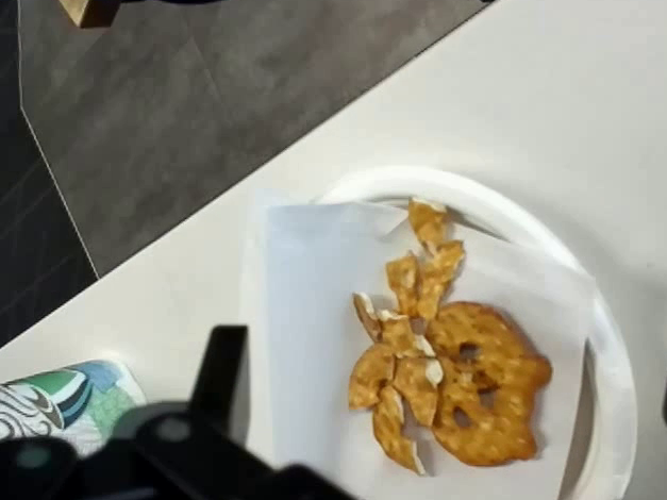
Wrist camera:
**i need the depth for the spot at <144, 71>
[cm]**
188.9

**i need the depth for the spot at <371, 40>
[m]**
1.418

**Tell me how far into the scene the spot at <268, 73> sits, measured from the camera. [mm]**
1606

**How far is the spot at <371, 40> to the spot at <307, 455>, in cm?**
120.2

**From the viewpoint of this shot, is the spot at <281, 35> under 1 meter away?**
nope

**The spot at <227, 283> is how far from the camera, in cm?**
36.6

